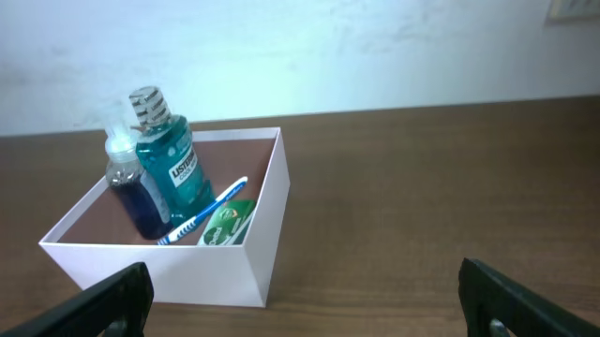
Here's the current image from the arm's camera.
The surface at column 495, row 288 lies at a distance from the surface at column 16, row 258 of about 20.3 inches.
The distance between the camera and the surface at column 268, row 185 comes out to 12.5 inches.
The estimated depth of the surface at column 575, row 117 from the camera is 19.6 inches.
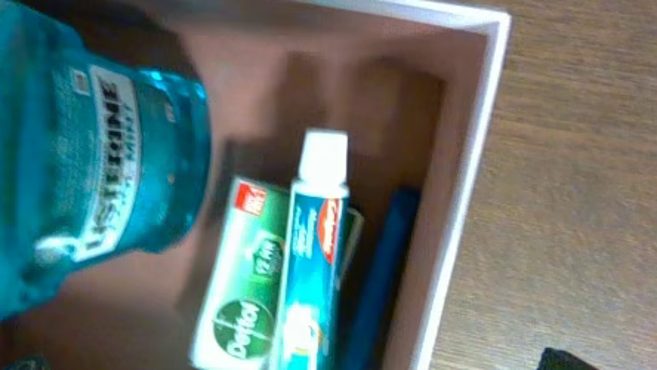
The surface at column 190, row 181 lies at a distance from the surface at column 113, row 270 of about 2.8 inches.
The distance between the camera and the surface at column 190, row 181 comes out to 7.9 inches.
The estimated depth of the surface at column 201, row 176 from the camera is 8.4 inches.
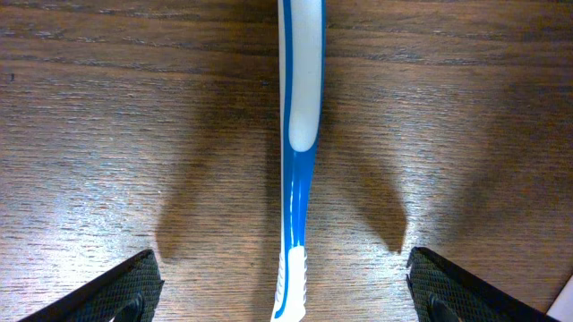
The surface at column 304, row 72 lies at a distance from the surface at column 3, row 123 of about 3.3 inches.
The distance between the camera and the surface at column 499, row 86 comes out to 3.1 inches.
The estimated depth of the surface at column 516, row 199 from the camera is 3.7 inches.
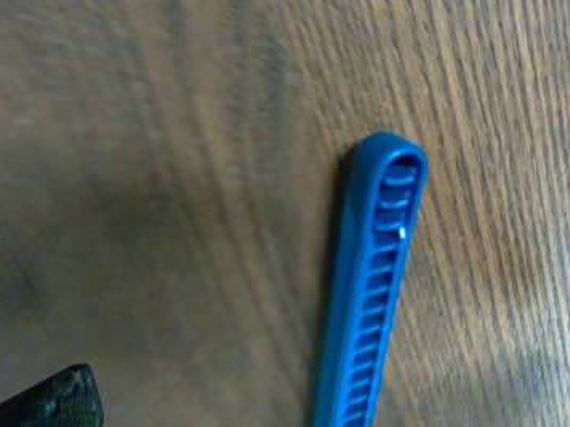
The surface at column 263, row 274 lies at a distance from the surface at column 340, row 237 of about 0.8 inches.
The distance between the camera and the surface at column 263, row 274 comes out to 4.2 inches.
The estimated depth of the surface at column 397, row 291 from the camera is 3.8 inches.
